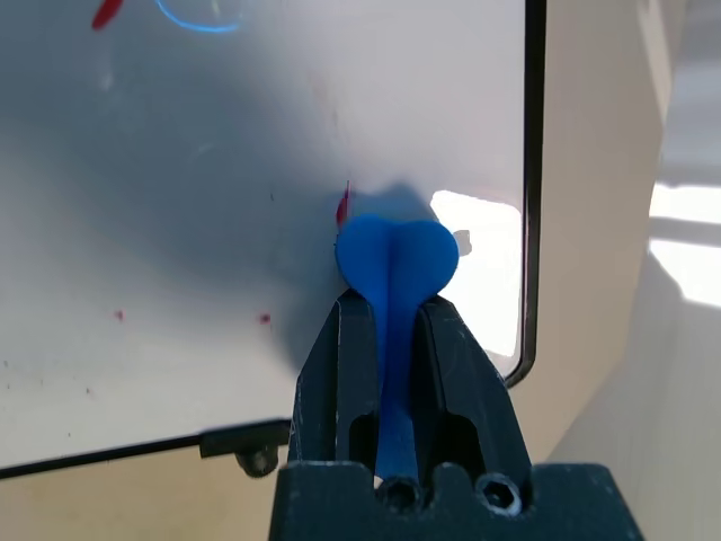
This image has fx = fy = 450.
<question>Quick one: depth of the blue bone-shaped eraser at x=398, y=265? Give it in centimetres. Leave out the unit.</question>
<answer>10.5</answer>
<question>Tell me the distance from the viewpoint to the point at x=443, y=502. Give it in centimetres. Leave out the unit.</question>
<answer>5.8</answer>
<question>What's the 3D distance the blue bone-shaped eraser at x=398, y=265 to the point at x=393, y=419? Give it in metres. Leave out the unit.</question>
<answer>0.038</answer>
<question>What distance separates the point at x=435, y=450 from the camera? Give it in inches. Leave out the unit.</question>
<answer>3.3</answer>
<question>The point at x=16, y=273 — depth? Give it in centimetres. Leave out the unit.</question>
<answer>10.5</answer>
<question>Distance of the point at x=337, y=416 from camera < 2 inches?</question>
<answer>No</answer>
